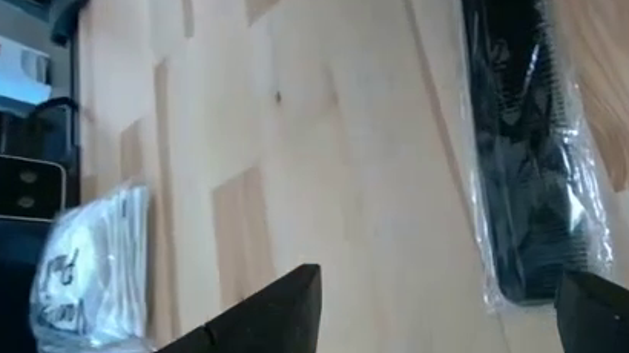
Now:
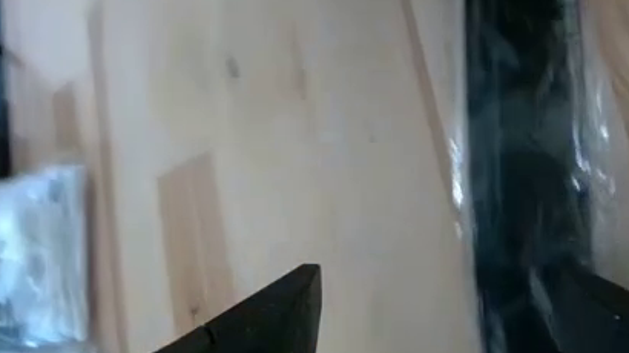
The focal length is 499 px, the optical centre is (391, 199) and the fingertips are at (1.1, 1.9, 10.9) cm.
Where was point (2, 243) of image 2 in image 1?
[77, 252]
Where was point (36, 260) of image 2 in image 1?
[105, 265]
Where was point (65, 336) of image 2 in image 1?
[127, 333]
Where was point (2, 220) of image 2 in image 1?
[77, 234]
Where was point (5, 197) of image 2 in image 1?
[80, 216]
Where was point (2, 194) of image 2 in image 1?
[77, 215]
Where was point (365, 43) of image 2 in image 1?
[385, 65]
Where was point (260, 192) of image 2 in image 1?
[298, 194]
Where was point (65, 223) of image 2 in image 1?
[130, 234]
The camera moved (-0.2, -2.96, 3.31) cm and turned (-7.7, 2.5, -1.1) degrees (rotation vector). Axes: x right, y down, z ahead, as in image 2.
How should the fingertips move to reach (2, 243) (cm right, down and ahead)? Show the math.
Match in image 1: (77, 252)
Lens distortion: small
With the camera's turn undone = (77, 252) rotated by (7.7, -2.5, 1.1) degrees = (47, 179)
Parallax in y = 179 − 243 = -64 px
Pixels from centre = 179 − 199 = -20 px
Depth = (focal length × move down − pixels from centre × move ahead) / parallax = (499 × (-2.96) − (-20) × 3.31) / (-64) = (-1477.04 − (-66.2)) / (-64) = -1410.84 / (-64) = 22.0 cm
Right of the camera ≈ -17.4 cm
Down from the camera ≈ 1.9 cm
Offset = (right, down, depth) − fingertips = (-17.4, 1.9, 22.0) − (1.1, 1.9, 10.9) = (-18.5, 0.0, 11.1) cm
Between the fingers? no
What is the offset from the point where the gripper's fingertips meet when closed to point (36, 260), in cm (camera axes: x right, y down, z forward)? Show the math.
Match in image 1: (105, 265)
Lens distortion: small
With the camera's turn undone = (105, 265) rotated by (7.7, -2.5, 1.1) degrees = (77, 193)
Parallax in y = 193 − 260 = -67 px
Pixels from centre = 193 − 199 = -6 px
Depth = (focal length × move down − pixels from centre × move ahead) / parallax = (499 × (-2.96) − (-6) × 3.31) / (-67) = (-1477.04 − (-19.86)) / (-67) = -1457.18 / (-67) = 21.7 cm
Right of the camera ≈ -15.6 cm
Down from the camera ≈ 2.7 cm
Offset = (right, down, depth) − fingertips = (-15.6, 2.7, 21.7) − (1.1, 1.9, 10.9) = (-16.7, 0.8, 10.8) cm
Between the fingers? no
